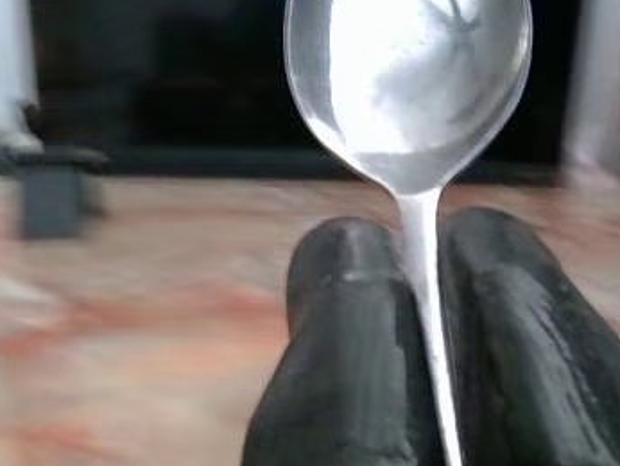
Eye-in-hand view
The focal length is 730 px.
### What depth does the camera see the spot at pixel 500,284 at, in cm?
7.5 cm.

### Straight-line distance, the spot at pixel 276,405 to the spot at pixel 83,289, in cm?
Around 47.1 cm.

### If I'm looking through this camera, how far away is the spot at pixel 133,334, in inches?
17.5 in or so.

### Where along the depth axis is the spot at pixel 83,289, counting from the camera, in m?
Around 0.510 m.

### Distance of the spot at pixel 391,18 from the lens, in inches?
I'd say 4.6 in.

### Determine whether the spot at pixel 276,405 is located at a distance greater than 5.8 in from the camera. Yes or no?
no

